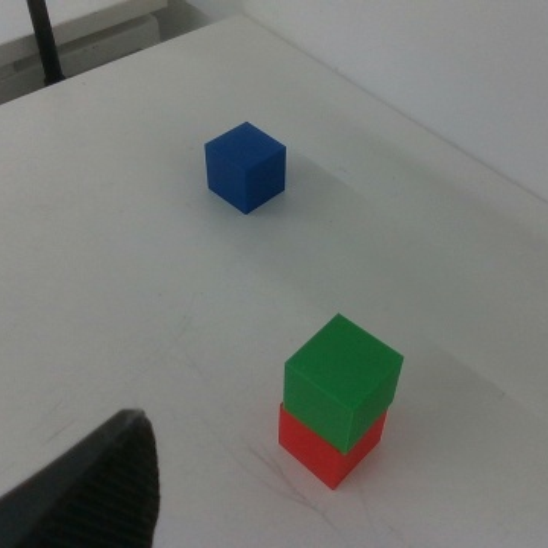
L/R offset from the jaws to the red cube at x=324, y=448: left 1.0 cm
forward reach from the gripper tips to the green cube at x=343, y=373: 23.9 cm
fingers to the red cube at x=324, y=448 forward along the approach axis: 25.6 cm
